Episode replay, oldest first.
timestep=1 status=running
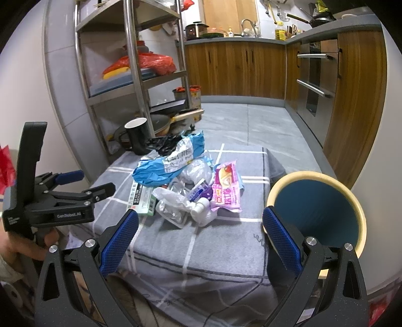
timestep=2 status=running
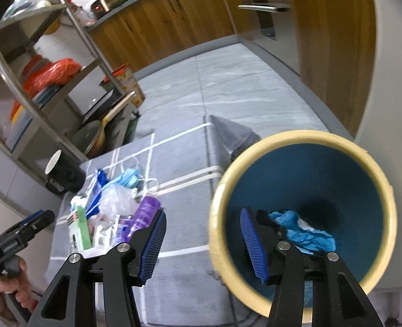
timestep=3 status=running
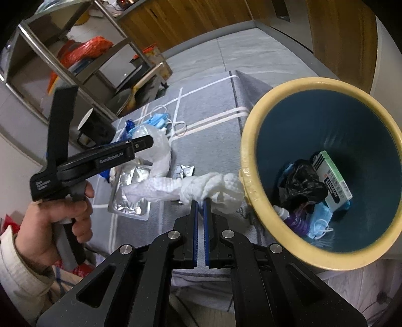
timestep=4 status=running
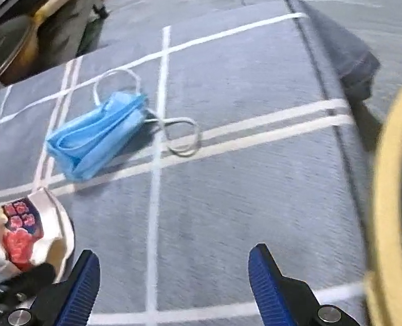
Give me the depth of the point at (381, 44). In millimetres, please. 524 mm
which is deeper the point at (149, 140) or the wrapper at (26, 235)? the point at (149, 140)
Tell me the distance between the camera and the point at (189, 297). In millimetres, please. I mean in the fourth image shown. 178 mm
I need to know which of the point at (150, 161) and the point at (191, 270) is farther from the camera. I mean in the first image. the point at (150, 161)
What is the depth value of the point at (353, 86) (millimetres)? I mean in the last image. 359 mm
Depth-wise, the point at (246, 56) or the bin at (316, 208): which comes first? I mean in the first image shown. the bin at (316, 208)
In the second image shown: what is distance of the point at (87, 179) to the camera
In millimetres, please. 432 mm
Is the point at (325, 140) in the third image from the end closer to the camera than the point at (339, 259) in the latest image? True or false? false
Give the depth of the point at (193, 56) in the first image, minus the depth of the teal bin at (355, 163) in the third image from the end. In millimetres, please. 1245 mm
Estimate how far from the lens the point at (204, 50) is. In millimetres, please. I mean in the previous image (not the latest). 1075 mm
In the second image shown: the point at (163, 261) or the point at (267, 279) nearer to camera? the point at (267, 279)
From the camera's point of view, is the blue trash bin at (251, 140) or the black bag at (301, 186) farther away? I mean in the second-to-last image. the black bag
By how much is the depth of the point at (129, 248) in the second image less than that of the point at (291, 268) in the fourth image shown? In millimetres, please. 97 mm
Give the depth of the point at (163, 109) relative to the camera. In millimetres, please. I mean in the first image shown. 974 mm
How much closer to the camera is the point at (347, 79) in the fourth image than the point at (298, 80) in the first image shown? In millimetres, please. 524 mm
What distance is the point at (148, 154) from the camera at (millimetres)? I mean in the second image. 385 mm
